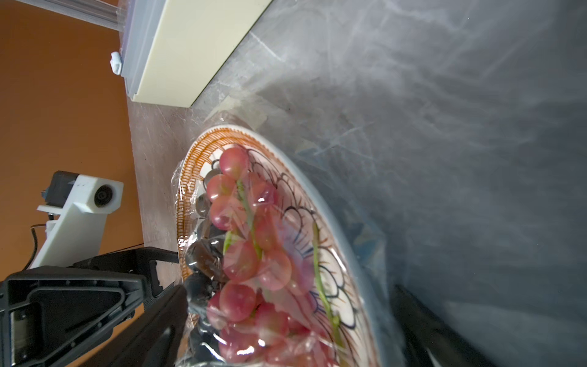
By how much, and which way, is the plate seen at (349, 291) off to the side of the gripper?
a: right: 2 cm b: left: 2 cm
a
